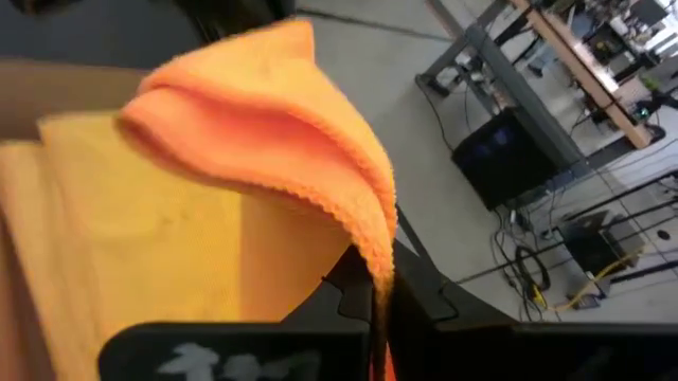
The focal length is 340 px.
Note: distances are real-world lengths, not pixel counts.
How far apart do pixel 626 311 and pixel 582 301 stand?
744mm

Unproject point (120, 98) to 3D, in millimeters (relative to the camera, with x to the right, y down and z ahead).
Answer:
(-151, -64, 232)

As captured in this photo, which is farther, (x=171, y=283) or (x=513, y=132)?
(x=513, y=132)

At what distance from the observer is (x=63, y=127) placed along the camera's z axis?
21.9 centimetres

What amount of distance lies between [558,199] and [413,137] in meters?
1.420

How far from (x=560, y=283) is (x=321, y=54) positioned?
7.015 ft

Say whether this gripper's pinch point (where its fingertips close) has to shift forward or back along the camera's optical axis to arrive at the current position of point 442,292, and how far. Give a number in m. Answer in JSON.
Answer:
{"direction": "back", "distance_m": 0.041}

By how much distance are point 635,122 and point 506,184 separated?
28.86 inches

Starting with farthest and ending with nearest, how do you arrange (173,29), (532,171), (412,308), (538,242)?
(538,242) > (532,171) > (173,29) > (412,308)

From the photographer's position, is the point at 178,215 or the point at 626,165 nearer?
the point at 178,215

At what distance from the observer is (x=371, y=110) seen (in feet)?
6.730

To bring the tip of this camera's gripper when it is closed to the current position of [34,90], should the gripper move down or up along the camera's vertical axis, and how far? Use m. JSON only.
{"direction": "up", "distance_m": 0.078}

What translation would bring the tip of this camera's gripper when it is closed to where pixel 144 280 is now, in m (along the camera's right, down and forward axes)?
(-0.135, 0.038, 0.107)

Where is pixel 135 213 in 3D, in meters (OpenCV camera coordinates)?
(-0.137, 0.014, 0.226)

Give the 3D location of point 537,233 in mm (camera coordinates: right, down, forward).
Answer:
(1391, 293, 2416)

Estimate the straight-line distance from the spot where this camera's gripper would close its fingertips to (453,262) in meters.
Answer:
1.807

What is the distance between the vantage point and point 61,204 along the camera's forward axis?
206 millimetres

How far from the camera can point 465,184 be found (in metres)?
2.228

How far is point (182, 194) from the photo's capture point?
9.88 inches

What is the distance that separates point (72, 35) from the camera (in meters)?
0.285

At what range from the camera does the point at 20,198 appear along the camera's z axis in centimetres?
19.6

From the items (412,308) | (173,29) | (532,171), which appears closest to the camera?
(412,308)

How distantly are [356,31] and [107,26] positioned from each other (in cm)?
239.2

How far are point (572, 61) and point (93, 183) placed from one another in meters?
2.320

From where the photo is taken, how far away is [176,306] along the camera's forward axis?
22.2cm

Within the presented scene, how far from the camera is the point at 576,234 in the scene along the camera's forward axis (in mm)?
2242
